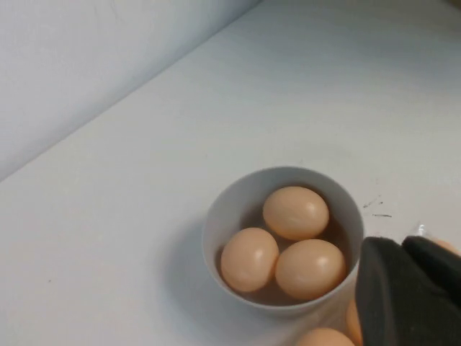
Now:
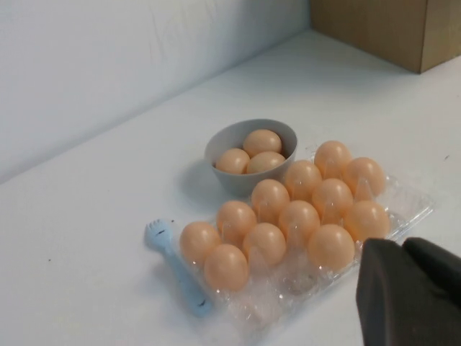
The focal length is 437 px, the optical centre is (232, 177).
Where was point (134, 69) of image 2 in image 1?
[80, 58]
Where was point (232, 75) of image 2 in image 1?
[229, 48]
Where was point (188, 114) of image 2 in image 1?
[169, 122]
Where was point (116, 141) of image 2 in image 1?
[65, 171]
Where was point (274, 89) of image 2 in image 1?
[295, 77]
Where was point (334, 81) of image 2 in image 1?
[389, 67]
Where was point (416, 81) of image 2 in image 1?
out of view
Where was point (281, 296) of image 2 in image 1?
out of view
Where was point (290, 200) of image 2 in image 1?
out of view
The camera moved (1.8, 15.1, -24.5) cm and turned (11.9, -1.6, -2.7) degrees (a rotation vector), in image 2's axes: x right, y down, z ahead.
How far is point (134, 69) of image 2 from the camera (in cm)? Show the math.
In image 1: (80, 58)
Lens distortion: small
Corrected for the turn = (80, 58) rotated by (-11.9, 1.6, 2.7) degrees = (102, 146)
Shift in y = 146 - 69 = 77 px
Pixels from centre = 146 - 177 = -31 px
Depth = (focal length × move down - pixels from centre × move ahead) / shift = (437 × 15.1 - (-31) × (-24.5)) / 77 = (6598.7 - 759.5) / 77 = 5839.2 / 77 = 75.8 cm
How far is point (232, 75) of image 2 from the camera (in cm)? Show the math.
In image 1: (229, 48)
Lens distortion: small
Corrected for the turn = (229, 48) rotated by (-11.9, 1.6, 2.7) degrees = (245, 142)
Shift in y = 142 - 75 = 67 px
Pixels from centre = 142 - 177 = -35 px
Depth = (focal length × move down - pixels from centre × move ahead) / shift = (437 × 15.1 - (-35) × (-24.5)) / 67 = (6598.7 - 857.5) / 67 = 5741.2 / 67 = 85.7 cm
